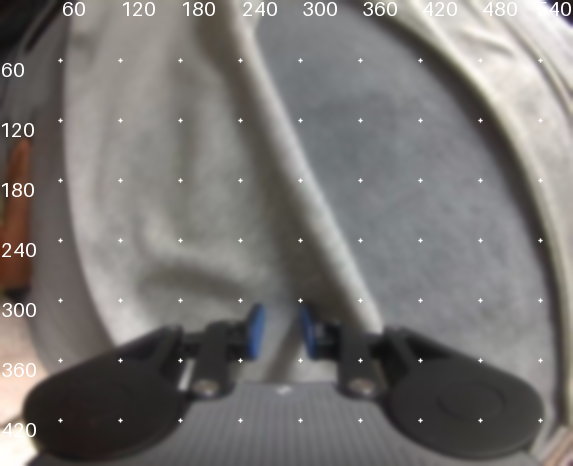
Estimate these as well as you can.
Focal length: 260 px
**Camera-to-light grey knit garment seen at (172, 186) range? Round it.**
Depth: 13 cm.

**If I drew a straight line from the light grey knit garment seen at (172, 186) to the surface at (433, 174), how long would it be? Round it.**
Around 14 cm, point to point.

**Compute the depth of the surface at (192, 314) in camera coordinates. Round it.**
13 cm.

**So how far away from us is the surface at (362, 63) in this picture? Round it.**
The depth is 13 cm.

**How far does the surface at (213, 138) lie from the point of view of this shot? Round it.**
12 cm from the camera.

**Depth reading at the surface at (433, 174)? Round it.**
The camera is 13 cm from the surface at (433, 174).

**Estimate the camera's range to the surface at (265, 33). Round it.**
Maybe 13 cm.

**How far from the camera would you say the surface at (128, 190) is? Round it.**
About 13 cm.

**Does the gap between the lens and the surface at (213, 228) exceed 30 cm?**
No.

